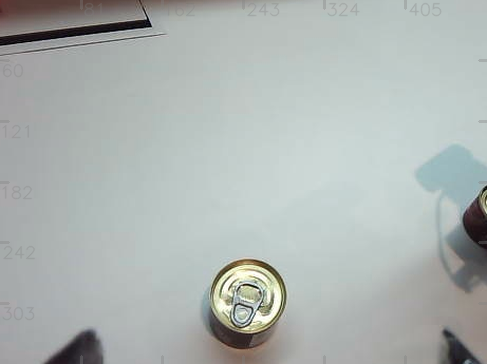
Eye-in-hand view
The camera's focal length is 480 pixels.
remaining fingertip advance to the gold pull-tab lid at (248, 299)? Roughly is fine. Roughly 7 inches.
